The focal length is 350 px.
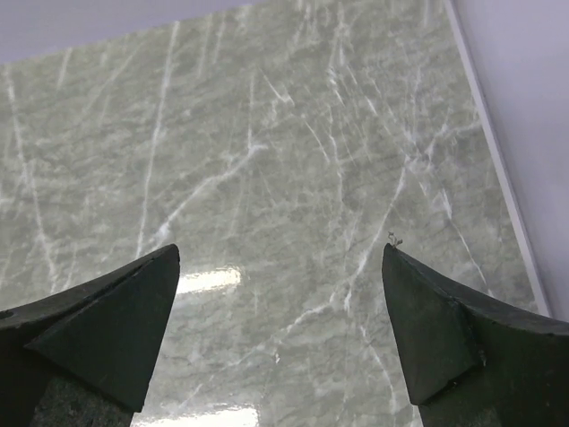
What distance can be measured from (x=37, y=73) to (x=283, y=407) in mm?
516

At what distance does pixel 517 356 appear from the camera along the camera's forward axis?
0.195 ft

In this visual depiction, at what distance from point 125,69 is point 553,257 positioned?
0.528m

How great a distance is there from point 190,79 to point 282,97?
0.120m

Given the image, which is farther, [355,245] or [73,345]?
[355,245]

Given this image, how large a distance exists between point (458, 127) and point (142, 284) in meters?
0.373

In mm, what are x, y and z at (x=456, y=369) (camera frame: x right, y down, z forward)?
(40, 37, 81)

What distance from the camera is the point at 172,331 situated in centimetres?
37.7

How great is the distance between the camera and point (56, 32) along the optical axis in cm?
44.9

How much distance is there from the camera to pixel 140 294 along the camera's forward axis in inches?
4.51

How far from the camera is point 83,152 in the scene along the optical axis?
43.5cm

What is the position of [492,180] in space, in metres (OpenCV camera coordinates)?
(0.219, -0.034, 0.364)

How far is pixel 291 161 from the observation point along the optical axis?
0.397 metres

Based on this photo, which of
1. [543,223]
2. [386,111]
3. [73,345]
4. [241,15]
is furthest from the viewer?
[241,15]

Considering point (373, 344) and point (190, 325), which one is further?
point (190, 325)

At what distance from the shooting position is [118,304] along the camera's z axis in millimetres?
101

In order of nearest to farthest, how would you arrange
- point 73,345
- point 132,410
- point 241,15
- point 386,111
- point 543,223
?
point 73,345 < point 132,410 < point 543,223 < point 386,111 < point 241,15

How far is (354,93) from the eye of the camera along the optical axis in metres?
0.403

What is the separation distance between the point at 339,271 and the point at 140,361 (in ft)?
0.895

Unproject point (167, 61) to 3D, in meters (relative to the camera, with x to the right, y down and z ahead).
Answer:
(-0.149, -0.192, 0.445)

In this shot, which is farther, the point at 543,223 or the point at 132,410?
the point at 543,223

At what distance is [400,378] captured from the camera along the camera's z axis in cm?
33.9

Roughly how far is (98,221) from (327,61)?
12.97 inches
